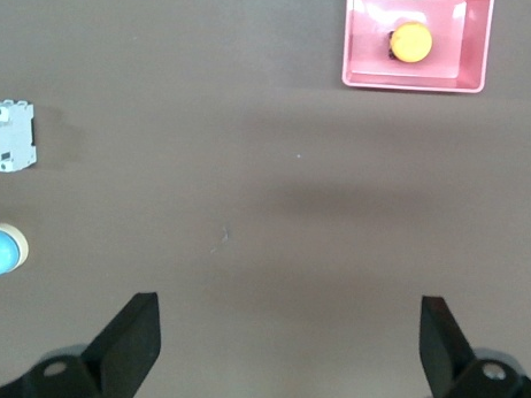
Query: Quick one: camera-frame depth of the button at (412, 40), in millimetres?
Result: Estimated at 430mm.
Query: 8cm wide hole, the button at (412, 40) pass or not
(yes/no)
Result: Yes.
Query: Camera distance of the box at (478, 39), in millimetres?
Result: Around 470mm.
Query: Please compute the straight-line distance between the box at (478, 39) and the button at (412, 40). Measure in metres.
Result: It comes to 0.089m.
